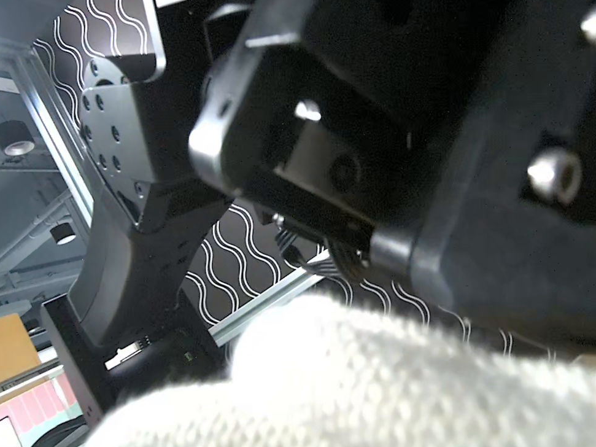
Depth-wise, which is further back, the spot at pixel (120, 136) or the spot at pixel (269, 47)?
[1] the spot at pixel (120, 136) [2] the spot at pixel (269, 47)
Answer:
1
What's the z-distance of the spot at pixel (294, 190) from the camera?
[1] 0.014 m [2] 0.138 m [3] 0.064 m [4] 0.029 m
Answer:
3
How much farther from the camera is the spot at pixel (196, 234) than the spot at pixel (340, 129)?
[1] 0.051 m [2] 0.341 m [3] 0.181 m [4] 0.096 m
Answer:
3
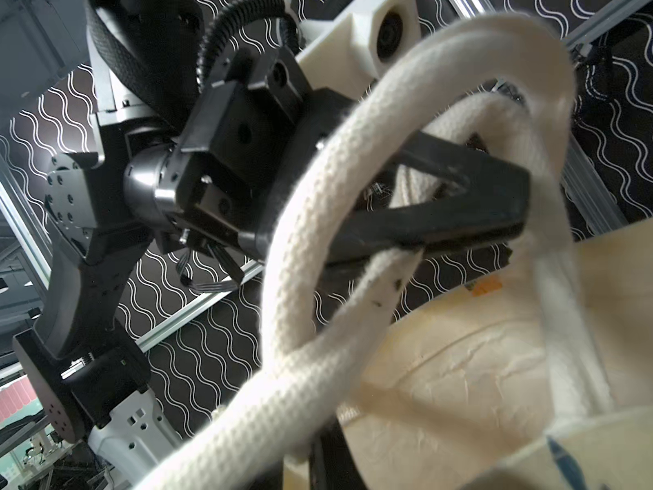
What's the z-distance of the spot at pixel (149, 295) from the camera?
[1] 0.558 m [2] 0.959 m
Answer:
1
How much farther from the camera is the spot at pixel (12, 156) than the spot at pixel (141, 422)?
[1] 0.382 m [2] 0.218 m
Answer:
2
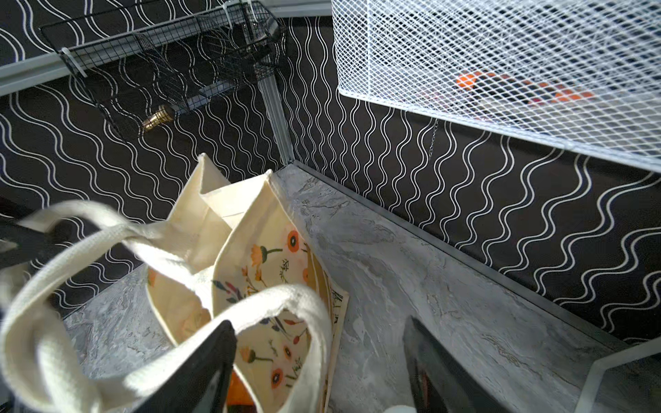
What's the z-distance of the spot at pixel (344, 272) from the camera?
[1] 0.298 m [2] 0.188 m [3] 0.747 m [4] 0.472 m
Answer:
4
How much farther from the camera is the spot at pixel (160, 140) than the spot at pixel (48, 266)?
[1] 0.234 m [2] 0.398 m
Answer:
2
